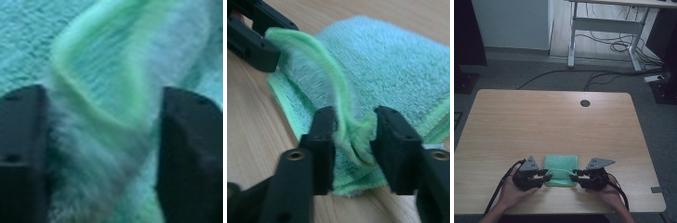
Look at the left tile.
extra camera distance the spot at pixel (39, 23) compared to the spot at pixel (28, 208): 71 mm.
sensor-to-spot at pixel (146, 144) distance: 107 mm.
camera range to the spot at pixel (203, 135): 83 mm.
depth at the spot at pixel (196, 130): 85 mm.
depth to the spot at pixel (14, 115): 90 mm.
depth of the spot at pixel (62, 76): 103 mm.
